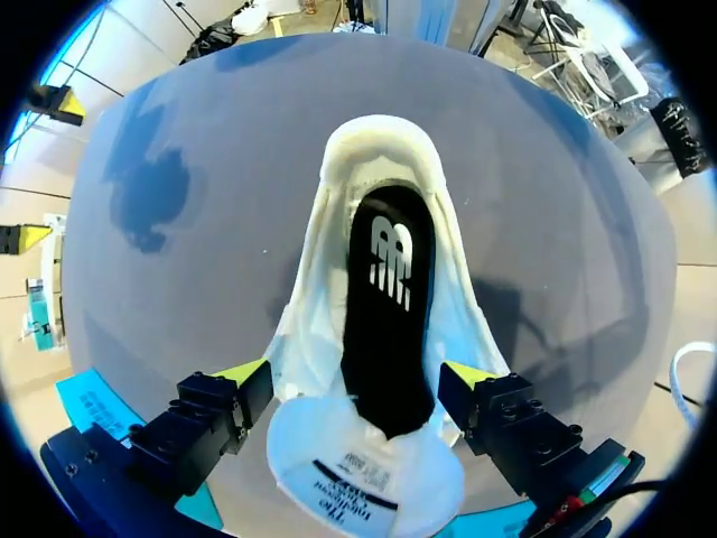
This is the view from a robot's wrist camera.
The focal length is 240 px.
Prompt: How far apart are point 341,93 and point 170,334 in real space, point to point? Give it in inches.
Response: Approximately 12.9 inches.

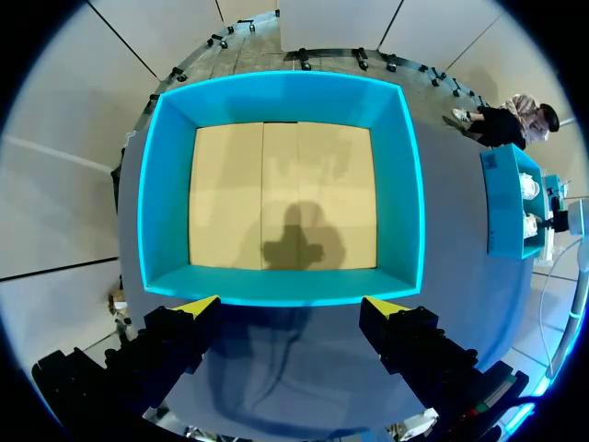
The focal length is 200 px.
Prompt: How far apart are point 437,199 and point 414,279 in real space, point to point? Give it in inches.
Response: Approximately 9.9 inches.

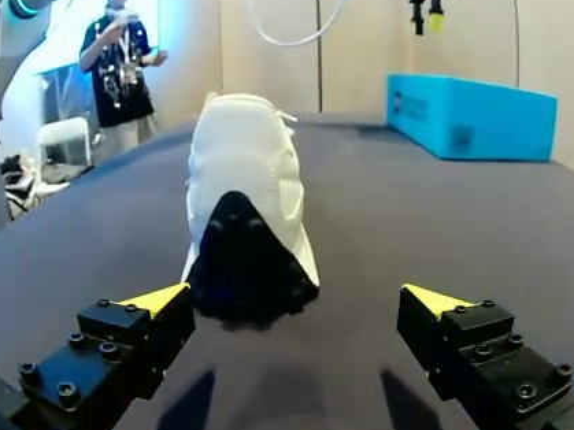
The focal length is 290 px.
Prompt: How far apart are point 193,102 and point 451,206 in real space, point to point? Give it in inches.
Response: Approximately 79.2 inches.

